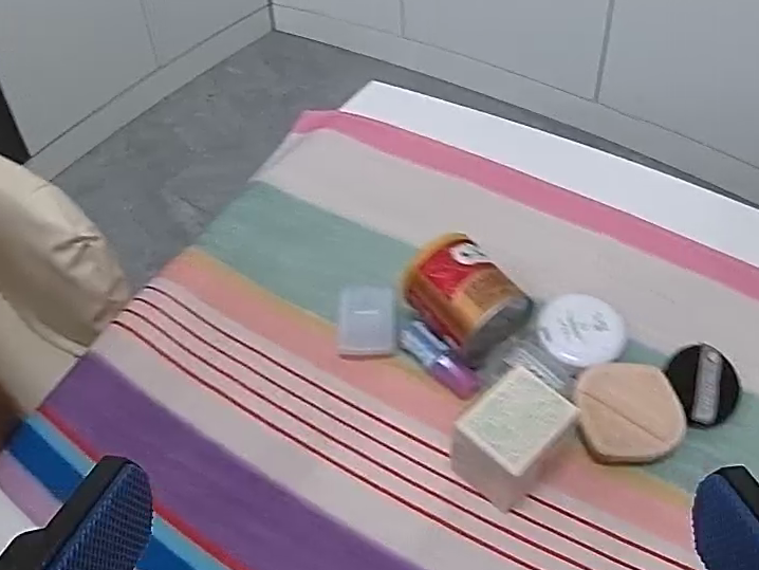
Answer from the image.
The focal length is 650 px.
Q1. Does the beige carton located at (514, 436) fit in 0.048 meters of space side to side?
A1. No.

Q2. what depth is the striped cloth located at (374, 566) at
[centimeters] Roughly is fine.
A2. 32 centimeters.

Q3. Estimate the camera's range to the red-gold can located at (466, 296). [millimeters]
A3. 368 millimeters.

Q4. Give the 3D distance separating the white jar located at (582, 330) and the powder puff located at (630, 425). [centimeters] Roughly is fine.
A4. 7 centimeters.

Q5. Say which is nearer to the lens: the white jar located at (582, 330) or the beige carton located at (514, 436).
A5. The beige carton.

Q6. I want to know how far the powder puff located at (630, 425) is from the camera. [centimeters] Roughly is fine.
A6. 35 centimeters.

